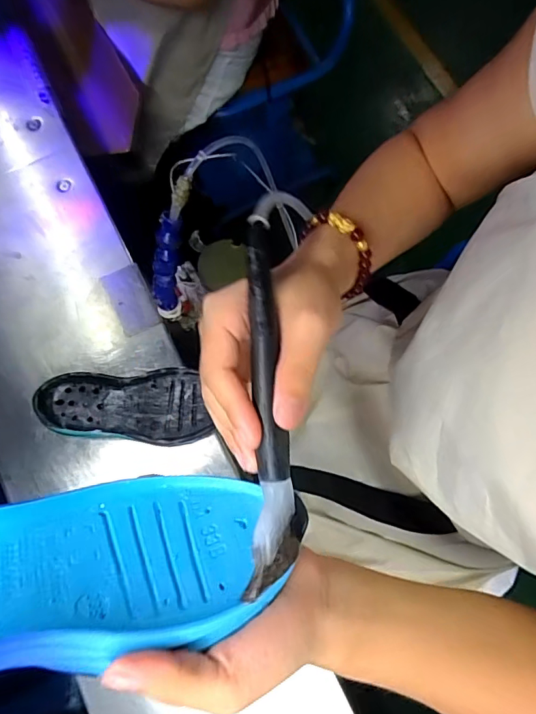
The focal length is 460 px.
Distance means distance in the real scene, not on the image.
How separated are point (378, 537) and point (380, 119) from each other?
151.4 centimetres

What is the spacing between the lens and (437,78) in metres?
1.46

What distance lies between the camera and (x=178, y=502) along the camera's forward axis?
0.25 m

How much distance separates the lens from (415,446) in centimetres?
30.6

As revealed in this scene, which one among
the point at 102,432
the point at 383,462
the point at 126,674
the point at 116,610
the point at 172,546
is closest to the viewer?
the point at 126,674

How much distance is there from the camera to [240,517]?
0.815 feet

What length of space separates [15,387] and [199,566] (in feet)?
1.37

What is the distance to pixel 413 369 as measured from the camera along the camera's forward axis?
0.984 feet

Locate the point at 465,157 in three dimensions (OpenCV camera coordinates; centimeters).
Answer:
(12.6, -12.7, 29.5)

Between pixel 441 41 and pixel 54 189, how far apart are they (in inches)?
56.87

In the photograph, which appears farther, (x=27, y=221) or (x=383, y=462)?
(x=27, y=221)

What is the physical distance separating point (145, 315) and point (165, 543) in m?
0.37

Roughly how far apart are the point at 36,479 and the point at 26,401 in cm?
9.0

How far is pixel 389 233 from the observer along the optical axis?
32.9 cm

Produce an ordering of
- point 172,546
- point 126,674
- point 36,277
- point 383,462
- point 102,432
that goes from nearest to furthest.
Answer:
point 126,674 → point 172,546 → point 383,462 → point 102,432 → point 36,277

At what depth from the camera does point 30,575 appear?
20.5 centimetres

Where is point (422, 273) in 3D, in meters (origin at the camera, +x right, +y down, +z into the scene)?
(0.164, -0.089, 0.491)

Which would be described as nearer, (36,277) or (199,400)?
(199,400)

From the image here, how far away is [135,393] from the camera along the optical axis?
0.52 metres

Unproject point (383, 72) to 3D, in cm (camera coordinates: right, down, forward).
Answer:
(35.3, -87.2, 141.9)

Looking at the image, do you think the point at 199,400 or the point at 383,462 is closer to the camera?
the point at 383,462

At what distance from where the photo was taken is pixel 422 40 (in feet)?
4.52

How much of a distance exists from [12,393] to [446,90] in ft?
5.23
